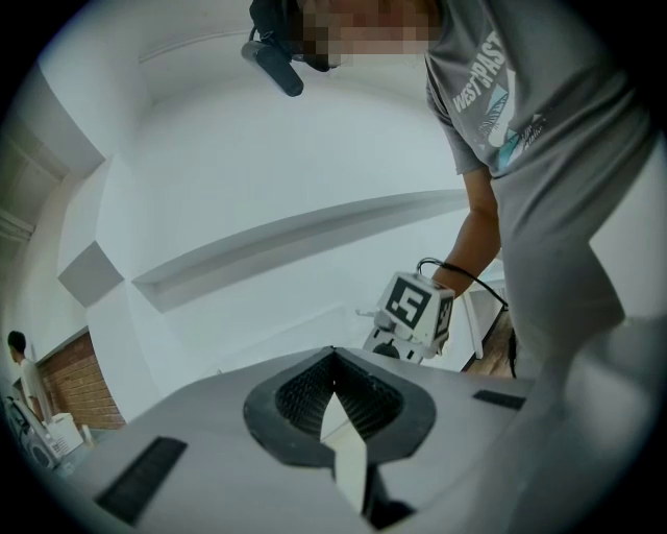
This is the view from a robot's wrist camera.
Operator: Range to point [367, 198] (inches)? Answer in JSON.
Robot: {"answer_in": 28.5}
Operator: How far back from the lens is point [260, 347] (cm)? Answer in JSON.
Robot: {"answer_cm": 61.4}
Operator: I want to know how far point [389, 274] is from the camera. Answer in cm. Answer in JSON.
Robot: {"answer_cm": 86.4}
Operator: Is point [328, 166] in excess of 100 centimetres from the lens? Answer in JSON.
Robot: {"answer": false}
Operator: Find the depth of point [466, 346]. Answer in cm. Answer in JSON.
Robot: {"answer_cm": 93.4}
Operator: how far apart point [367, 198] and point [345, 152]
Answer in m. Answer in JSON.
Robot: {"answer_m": 0.301}
